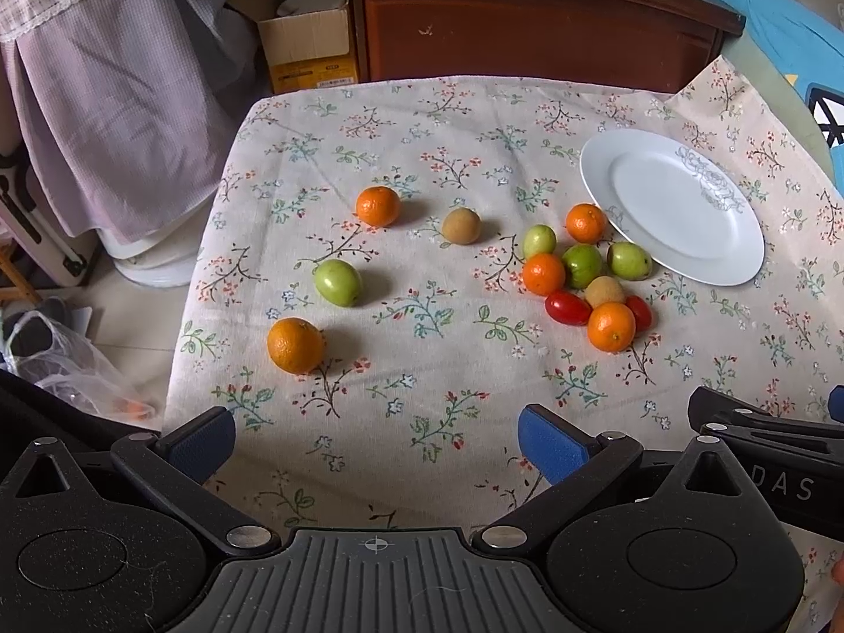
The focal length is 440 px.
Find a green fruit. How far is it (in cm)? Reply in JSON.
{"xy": [339, 282], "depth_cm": 27.9}
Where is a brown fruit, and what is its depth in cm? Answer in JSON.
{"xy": [460, 226], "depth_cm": 30.7}
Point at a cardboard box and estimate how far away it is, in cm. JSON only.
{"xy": [307, 42], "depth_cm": 51.8}
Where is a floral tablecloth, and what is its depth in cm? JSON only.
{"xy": [436, 135], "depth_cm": 40.1}
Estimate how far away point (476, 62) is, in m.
0.432
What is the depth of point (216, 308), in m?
0.291
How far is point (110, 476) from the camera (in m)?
0.079
